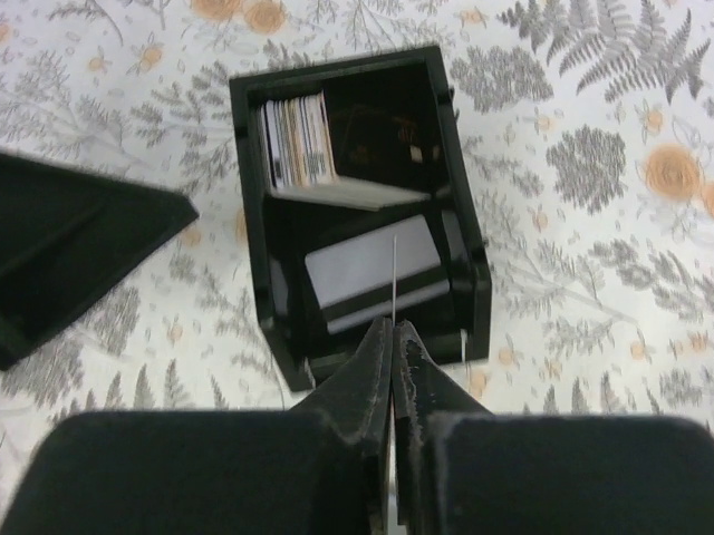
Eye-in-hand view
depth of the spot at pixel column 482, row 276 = 24.2cm
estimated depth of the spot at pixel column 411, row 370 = 10.0cm
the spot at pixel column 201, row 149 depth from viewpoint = 35.2cm
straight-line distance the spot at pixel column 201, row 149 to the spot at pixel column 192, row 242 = 6.7cm
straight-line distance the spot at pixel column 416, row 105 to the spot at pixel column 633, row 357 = 21.5cm
